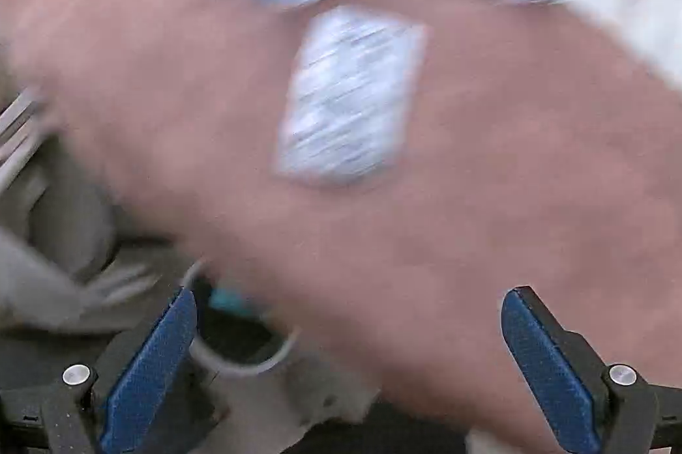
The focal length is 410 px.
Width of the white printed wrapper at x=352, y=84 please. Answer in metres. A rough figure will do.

0.08 metres

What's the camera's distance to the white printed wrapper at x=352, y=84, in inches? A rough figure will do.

10 inches

